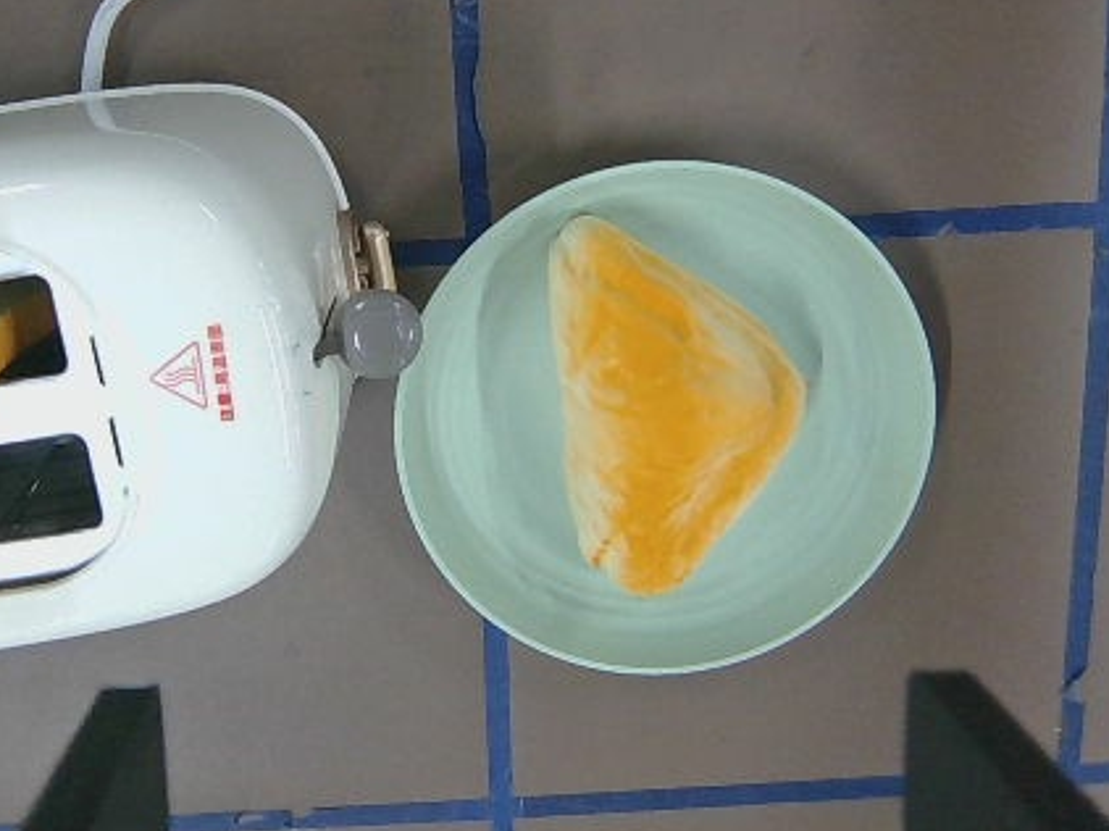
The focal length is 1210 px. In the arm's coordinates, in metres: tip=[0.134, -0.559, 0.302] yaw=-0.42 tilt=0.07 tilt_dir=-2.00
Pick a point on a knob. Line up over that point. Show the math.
Knob: pixel (371, 330)
Where the gripper would land: (471, 298)
Gap right in the picture ≈ -0.030 m
Gap up in the picture ≈ 0.015 m (as if seen from straight overhead; perspective puts the point's pixel below the landing spot)
Picture right, in the arm's axes = (cos(yaw), sin(yaw)) = (cos(-0.42), sin(-0.42)) = (0.913, -0.408)
Picture up, in the arm's axes = (-sin(yaw), cos(yaw)) = (0.408, 0.913)
Move = gap right × picture right + gap up × picture up = -0.030 × (0.913, -0.408) + 0.015 × (0.408, 0.913) = (-0.021, 0.026) m
New position = tip + move = (0.134, -0.559) + (-0.021, 0.026) = (0.113, -0.533) m
Distance to move = √((-0.021)² + 0.026²) = 0.033 m
Lined up before moving (within 0.02 m)? 0.033 ≥ 0.02, so no
